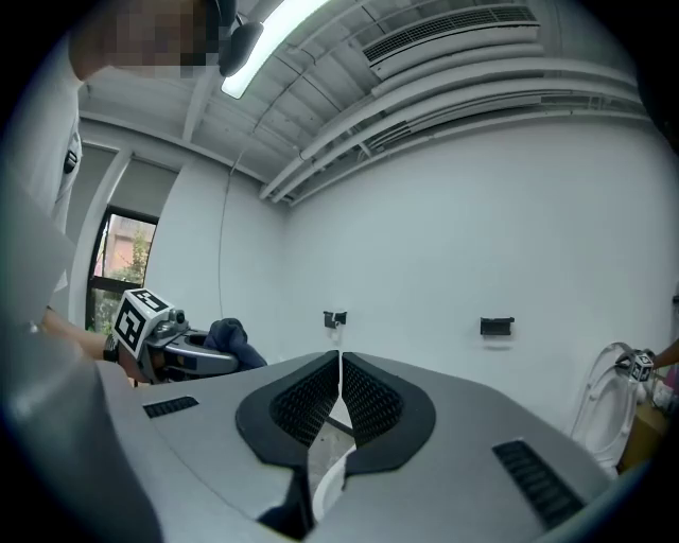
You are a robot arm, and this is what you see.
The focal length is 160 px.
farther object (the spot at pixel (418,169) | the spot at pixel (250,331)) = The spot at pixel (250,331).
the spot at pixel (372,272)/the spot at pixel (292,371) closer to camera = The spot at pixel (292,371).
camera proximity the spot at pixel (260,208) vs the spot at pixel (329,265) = The spot at pixel (329,265).
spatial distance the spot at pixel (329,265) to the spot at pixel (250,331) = 3.9 ft.
